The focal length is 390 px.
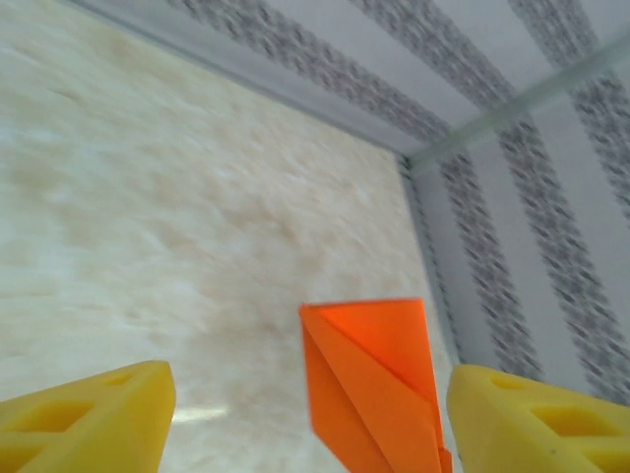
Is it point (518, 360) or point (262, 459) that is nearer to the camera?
point (262, 459)

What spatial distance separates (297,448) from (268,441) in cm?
4.0

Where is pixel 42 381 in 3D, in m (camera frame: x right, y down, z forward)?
(-0.197, 0.105, 0.284)

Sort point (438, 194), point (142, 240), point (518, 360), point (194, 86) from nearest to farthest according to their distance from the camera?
point (142, 240), point (194, 86), point (518, 360), point (438, 194)

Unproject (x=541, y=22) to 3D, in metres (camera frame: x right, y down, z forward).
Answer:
(0.354, -0.330, 0.581)

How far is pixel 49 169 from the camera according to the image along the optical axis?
0.335m

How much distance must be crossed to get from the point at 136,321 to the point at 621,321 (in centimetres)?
69.8

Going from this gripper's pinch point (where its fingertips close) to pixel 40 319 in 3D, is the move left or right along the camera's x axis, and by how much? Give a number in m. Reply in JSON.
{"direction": "left", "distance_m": 0.208}

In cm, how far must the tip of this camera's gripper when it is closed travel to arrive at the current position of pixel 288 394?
36.2

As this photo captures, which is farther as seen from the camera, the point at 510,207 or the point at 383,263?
the point at 510,207

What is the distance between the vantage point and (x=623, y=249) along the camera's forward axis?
2.006 ft

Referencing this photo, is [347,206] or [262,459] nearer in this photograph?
[262,459]

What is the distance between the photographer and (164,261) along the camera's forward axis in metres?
0.381

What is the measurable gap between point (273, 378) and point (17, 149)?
1.060 feet

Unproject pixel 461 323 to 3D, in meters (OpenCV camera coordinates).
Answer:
(0.312, 0.171, 0.790)

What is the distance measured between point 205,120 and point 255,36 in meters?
0.144

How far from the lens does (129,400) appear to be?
0.238ft

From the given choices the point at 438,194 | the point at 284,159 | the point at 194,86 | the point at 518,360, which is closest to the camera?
the point at 194,86

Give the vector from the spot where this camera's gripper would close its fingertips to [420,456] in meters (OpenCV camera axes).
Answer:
(0.066, 0.094, 0.134)

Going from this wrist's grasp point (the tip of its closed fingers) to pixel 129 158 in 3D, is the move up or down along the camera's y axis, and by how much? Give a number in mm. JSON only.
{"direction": "up", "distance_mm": 117}

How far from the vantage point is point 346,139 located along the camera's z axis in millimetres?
701

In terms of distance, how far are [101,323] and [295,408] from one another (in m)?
0.223

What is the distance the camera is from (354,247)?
0.605 meters

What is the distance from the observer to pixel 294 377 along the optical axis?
442mm

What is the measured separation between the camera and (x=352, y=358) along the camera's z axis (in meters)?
0.234

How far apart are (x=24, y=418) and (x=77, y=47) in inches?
17.35

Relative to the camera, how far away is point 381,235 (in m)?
0.671
